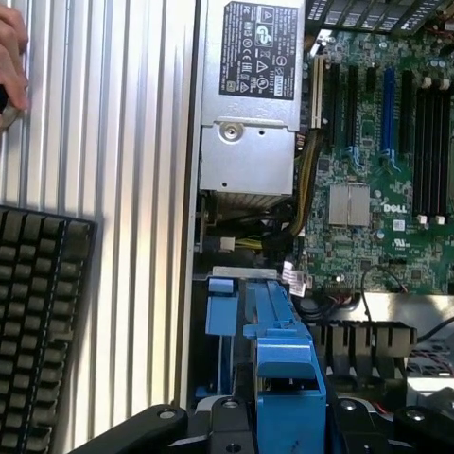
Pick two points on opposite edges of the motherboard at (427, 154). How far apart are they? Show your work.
True size ≈ 29.1 cm
Edges: (425, 293), (430, 29)
Size in the image = √((430 − 425)² + (293 − 29)²) = 264 px
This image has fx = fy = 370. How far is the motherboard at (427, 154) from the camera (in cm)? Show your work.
Distance = focal length × true size ÷ size in the image = 370 × 29.1 ÷ 264 = 40.8 cm
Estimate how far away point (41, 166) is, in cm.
39.5
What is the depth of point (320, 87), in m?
0.39
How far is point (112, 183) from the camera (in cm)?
40.2
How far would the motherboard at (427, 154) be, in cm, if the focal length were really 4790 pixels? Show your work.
Distance = focal length × true size ÷ size in the image = 4790 × 29.1 ÷ 264 = 528.0 cm
